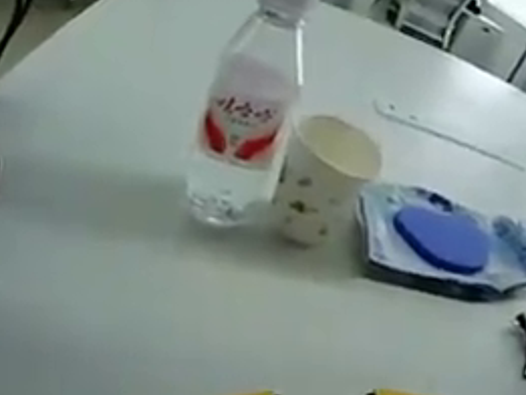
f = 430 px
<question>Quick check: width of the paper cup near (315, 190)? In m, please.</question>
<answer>about 0.053 m</answer>
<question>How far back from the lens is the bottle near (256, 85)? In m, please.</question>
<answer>about 0.230 m</answer>
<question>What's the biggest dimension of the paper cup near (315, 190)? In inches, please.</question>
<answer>about 3.8 in</answer>
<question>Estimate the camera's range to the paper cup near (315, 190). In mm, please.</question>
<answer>about 280 mm</answer>
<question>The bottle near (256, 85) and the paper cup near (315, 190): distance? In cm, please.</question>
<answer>about 8.2 cm</answer>
